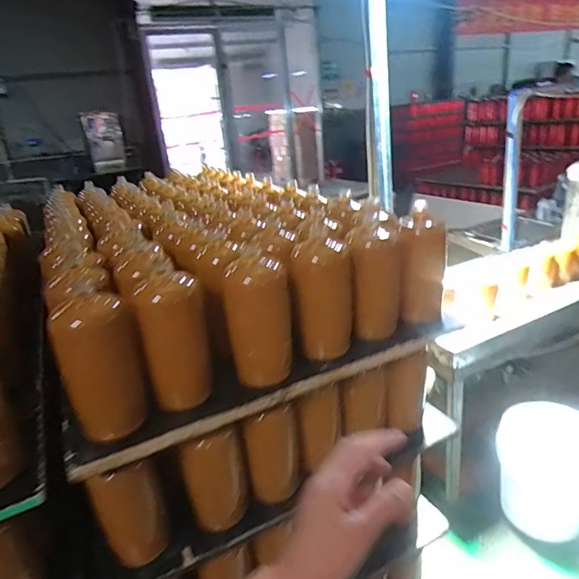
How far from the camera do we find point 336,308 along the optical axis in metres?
0.655

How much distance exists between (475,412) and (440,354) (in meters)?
1.091

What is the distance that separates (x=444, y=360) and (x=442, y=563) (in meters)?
0.640

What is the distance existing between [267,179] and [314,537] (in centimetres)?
87.7

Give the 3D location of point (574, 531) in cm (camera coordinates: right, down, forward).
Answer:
(93.4, 79.4, 148.8)

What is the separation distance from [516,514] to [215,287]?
151.4 cm

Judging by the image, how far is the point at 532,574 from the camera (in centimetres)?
145.2

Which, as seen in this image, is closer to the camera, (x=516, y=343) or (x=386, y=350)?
(x=386, y=350)

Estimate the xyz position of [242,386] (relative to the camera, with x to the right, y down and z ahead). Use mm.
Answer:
(-61, 128, 599)

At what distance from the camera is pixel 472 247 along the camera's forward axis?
2.509 meters

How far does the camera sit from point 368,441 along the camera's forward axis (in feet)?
1.324

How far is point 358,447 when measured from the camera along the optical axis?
40.3cm

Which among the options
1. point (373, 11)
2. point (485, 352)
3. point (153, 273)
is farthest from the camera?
point (485, 352)

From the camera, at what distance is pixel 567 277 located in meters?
1.785

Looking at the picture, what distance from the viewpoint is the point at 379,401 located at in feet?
2.459

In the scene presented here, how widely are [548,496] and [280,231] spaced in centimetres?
144.6

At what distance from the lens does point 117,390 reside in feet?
1.756

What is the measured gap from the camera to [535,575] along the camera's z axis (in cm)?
144.4

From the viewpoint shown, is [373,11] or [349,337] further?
[373,11]

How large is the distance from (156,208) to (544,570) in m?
1.616

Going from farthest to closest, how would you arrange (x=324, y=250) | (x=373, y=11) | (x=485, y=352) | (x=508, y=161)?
(x=508, y=161)
(x=485, y=352)
(x=373, y=11)
(x=324, y=250)

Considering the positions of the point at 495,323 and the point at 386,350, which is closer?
the point at 386,350

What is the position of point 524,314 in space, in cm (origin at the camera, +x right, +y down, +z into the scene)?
(82.9, 8.7, 160.1)
